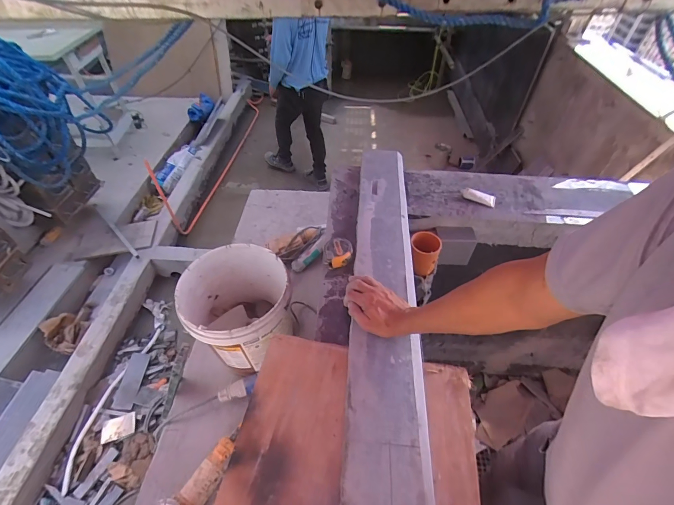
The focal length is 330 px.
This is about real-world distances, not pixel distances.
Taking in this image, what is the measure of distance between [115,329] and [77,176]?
114.1 centimetres

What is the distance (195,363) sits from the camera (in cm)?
111.6

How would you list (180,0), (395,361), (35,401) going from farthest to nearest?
(35,401)
(180,0)
(395,361)

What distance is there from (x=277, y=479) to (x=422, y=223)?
76.3 centimetres

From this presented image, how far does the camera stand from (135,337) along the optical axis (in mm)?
2047

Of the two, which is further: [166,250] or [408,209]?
[166,250]

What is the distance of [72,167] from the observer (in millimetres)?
2219

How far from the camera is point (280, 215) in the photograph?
5.453ft

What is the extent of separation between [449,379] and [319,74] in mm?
2500

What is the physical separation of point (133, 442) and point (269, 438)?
4.953 feet

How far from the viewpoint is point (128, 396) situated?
1765 millimetres

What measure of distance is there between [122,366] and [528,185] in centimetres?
214.5

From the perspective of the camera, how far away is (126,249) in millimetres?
2286

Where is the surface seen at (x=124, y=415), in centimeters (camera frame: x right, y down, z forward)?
(-107.9, 82.9, 169.4)

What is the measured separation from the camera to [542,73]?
2.163 metres

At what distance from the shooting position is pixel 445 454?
53.4 centimetres

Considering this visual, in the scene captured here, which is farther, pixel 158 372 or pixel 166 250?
pixel 166 250

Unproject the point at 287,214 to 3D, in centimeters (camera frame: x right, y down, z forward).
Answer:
(-24.9, -19.1, 166.3)

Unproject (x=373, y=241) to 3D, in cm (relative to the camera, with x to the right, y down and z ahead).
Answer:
(9.2, -2.8, 85.2)

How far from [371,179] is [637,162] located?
4.294ft

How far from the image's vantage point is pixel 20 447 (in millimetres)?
1485

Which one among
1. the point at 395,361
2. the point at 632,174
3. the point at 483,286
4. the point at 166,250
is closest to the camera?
the point at 483,286

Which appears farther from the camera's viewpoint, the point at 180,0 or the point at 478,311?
the point at 180,0
